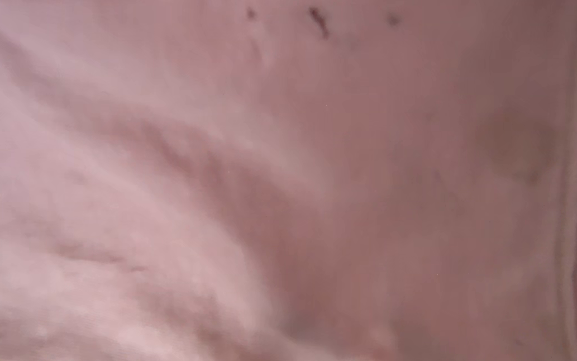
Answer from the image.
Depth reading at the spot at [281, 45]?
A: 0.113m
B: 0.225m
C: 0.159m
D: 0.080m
D
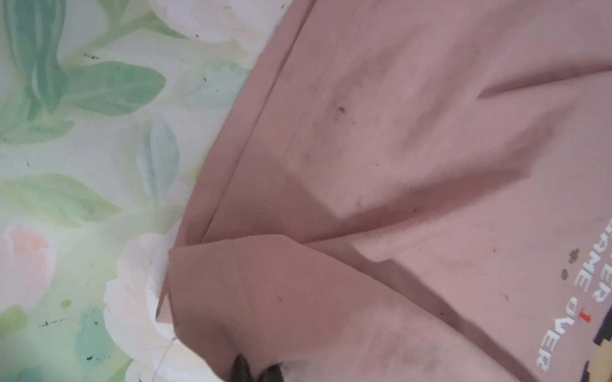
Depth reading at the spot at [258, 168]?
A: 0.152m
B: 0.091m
A
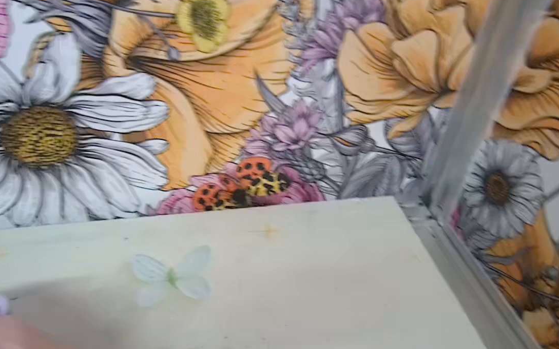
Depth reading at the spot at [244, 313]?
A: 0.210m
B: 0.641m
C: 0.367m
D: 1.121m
C
